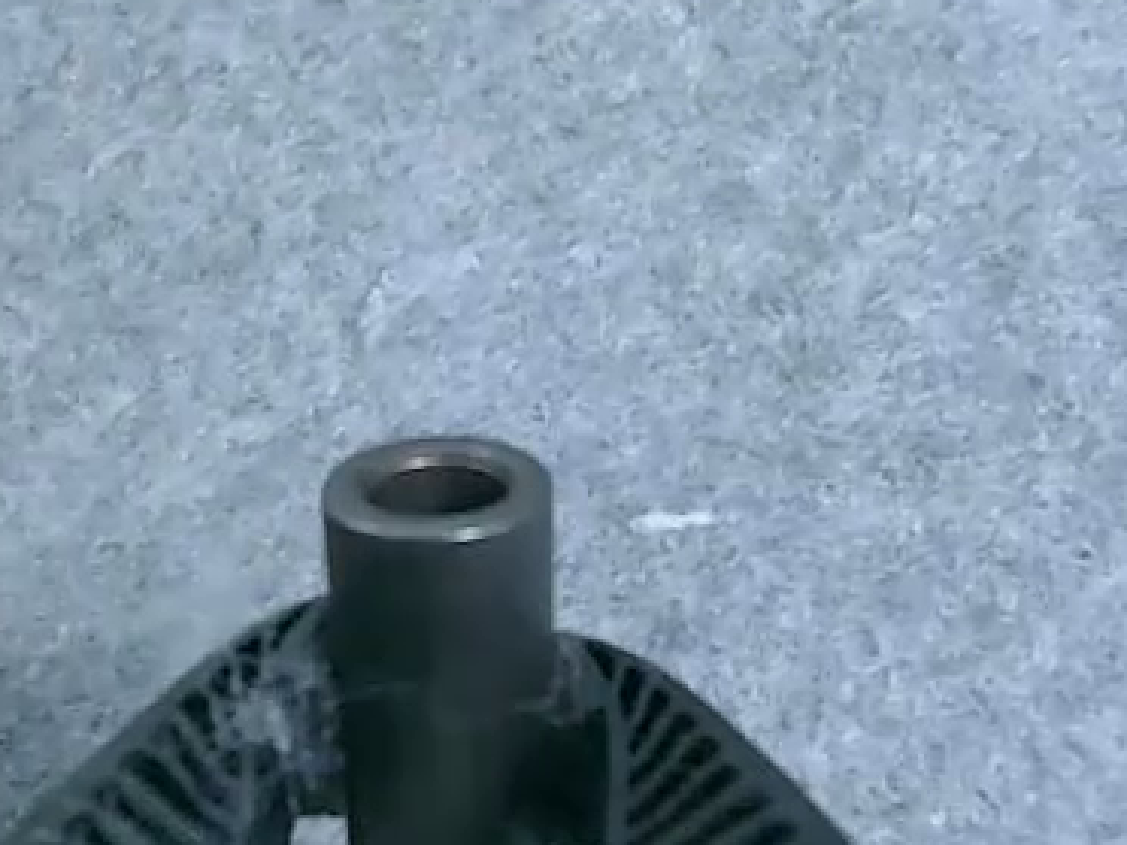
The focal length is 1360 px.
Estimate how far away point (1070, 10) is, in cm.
24.6
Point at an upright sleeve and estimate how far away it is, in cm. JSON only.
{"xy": [434, 570], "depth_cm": 10.5}
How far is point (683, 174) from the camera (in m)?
0.25
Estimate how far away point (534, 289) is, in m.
0.24
